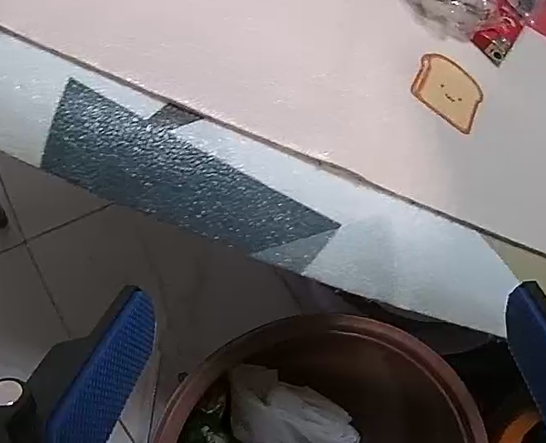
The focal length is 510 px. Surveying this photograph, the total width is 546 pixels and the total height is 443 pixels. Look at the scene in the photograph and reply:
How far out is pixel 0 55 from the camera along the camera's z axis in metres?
0.174

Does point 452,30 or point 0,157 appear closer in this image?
point 452,30

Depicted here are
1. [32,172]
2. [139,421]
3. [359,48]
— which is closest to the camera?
[359,48]

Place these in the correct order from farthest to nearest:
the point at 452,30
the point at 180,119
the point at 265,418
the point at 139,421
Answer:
1. the point at 139,421
2. the point at 265,418
3. the point at 452,30
4. the point at 180,119

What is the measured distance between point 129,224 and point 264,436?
1.310ft

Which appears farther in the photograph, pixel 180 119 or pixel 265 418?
pixel 265 418

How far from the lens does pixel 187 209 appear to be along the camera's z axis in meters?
0.190

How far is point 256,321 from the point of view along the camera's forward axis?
704 mm

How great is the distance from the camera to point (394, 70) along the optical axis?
0.799 feet

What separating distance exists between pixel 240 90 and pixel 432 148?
3.77 inches

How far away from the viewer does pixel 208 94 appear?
20.1 cm

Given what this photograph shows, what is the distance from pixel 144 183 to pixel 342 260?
8.3cm

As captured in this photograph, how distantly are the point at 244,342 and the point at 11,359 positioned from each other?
0.397 metres

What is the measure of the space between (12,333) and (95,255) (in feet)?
0.515

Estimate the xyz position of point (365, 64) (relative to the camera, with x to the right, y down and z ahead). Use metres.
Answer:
(0.045, -0.076, 0.237)

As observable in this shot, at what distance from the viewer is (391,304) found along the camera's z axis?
21.2 cm

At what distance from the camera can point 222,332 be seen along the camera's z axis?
681 millimetres

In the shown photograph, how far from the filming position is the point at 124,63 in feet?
0.629

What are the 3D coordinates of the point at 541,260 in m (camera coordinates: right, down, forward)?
(0.136, 0.023, 0.236)

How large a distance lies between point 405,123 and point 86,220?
537 mm

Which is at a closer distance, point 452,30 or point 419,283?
point 419,283

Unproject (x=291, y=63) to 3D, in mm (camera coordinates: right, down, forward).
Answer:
(8, -71, 221)

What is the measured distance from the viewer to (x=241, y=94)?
0.206 m
